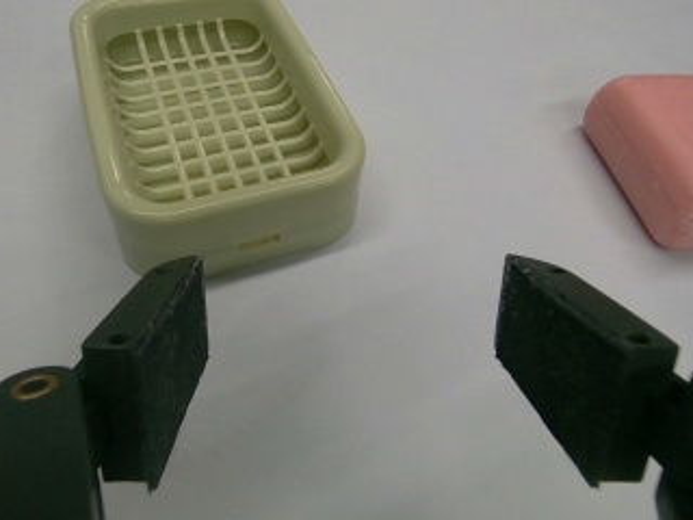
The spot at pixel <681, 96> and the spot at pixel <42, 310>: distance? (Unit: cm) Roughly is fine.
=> 25 centimeters
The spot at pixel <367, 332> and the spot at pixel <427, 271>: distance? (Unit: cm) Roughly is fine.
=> 3 centimeters
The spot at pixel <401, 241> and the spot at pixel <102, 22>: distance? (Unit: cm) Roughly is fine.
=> 15 centimeters
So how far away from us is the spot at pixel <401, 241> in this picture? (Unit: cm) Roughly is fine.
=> 18 centimeters
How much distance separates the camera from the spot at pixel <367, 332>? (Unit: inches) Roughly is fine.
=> 6 inches
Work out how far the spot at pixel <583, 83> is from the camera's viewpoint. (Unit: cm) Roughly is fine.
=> 25 centimeters
